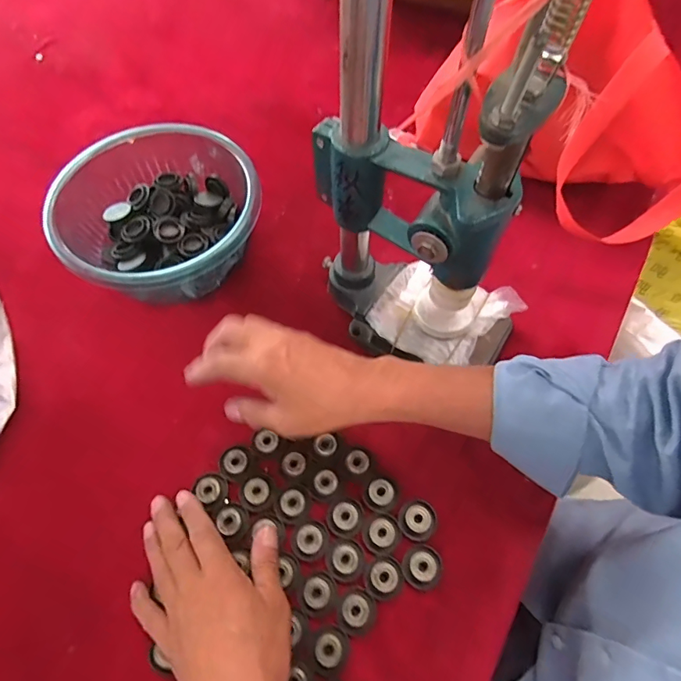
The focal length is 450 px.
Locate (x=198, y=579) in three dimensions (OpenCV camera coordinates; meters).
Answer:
(-0.106, 0.179, 0.333)

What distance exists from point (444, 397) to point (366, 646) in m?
0.21

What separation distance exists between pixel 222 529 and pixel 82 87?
2.247ft

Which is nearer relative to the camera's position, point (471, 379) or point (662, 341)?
point (471, 379)

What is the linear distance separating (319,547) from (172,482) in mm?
145

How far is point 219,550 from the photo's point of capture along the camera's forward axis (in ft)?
1.15

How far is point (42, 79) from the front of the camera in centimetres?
69.0

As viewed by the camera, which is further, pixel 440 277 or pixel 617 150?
pixel 617 150

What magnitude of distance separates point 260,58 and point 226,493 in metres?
0.68

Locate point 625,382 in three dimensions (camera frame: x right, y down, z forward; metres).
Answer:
(0.206, 0.030, 0.322)

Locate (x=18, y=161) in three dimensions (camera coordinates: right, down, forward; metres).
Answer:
(-0.419, -0.233, 0.580)

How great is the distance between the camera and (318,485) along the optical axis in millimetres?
405

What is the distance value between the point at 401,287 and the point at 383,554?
258mm

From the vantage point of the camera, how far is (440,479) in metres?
0.41

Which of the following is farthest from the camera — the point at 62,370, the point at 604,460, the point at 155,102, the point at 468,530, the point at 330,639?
the point at 155,102

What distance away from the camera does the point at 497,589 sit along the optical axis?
14.92 inches

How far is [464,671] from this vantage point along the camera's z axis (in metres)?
0.35

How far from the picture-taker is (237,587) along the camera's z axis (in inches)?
12.93

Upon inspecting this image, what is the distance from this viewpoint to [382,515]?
394mm

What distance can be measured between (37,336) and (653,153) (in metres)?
0.68

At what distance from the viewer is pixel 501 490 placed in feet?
1.32

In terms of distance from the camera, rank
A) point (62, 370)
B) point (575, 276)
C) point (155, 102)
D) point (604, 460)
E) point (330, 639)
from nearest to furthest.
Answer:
point (604, 460) → point (330, 639) → point (62, 370) → point (575, 276) → point (155, 102)

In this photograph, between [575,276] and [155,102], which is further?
[155,102]
